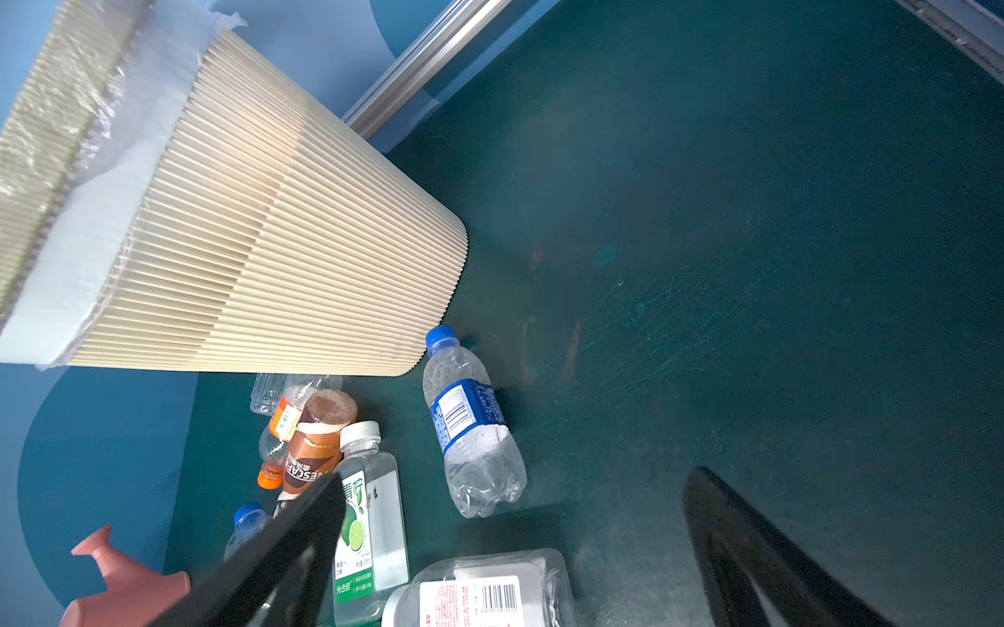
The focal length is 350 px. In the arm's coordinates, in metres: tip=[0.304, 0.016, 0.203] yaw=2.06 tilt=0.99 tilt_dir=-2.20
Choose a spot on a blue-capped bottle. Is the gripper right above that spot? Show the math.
Blue-capped bottle: at (470, 428)
Where the gripper would land: (654, 456)
Offset right in the picture ≈ -0.123 m
Offset up in the picture ≈ 0.019 m
Picture right, in the arm's axes = (cos(yaw), sin(yaw)) = (cos(2.06), sin(2.06)) = (-0.470, 0.883)
Picture up, in the arm's axes = (-sin(yaw), cos(yaw)) = (-0.883, -0.470)
Move = offset right · picture right + offset up · picture up = -0.123 · (-0.470, 0.883) + 0.019 · (-0.883, -0.470) = (0.041, -0.118) m
Goal = tip + move = (0.304, 0.016) + (0.041, -0.118) = (0.345, -0.102) m
Distance to move = √(0.041² + (-0.118)²) = 0.125 m
Lined up (within 0.02 m)? 0.125 ≥ 0.02, so no
